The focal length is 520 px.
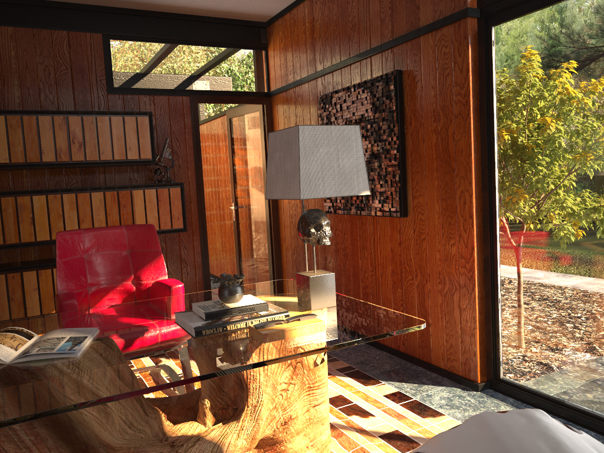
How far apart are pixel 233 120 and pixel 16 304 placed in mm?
2590

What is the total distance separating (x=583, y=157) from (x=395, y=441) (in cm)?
147

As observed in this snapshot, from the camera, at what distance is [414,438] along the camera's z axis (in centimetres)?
231

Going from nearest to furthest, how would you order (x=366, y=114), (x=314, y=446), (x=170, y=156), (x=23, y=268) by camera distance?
1. (x=314, y=446)
2. (x=366, y=114)
3. (x=23, y=268)
4. (x=170, y=156)

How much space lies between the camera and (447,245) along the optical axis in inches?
114

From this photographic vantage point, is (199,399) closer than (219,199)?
Yes

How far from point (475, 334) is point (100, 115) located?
9.57 ft

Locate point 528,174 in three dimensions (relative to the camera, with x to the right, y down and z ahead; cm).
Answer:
(108, -24, 248)

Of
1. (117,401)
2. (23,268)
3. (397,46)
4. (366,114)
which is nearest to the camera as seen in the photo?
(117,401)

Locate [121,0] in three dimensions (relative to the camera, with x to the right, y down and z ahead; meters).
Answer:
(-1.35, -1.69, 3.90)

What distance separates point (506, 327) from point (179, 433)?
5.54 ft

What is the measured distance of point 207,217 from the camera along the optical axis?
6680 mm

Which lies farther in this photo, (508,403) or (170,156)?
(170,156)

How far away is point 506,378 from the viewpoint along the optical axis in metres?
2.72

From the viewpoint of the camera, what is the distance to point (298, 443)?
2.09 meters

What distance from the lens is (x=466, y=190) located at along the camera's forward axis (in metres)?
2.73

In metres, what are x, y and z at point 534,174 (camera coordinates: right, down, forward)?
(1.09, -0.24, 2.45)

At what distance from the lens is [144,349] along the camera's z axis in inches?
68.2

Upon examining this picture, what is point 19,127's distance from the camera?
3.52 m

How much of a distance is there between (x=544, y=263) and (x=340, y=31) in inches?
83.7

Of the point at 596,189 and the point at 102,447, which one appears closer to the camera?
the point at 102,447

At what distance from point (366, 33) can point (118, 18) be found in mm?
2004

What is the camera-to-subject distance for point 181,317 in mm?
1980
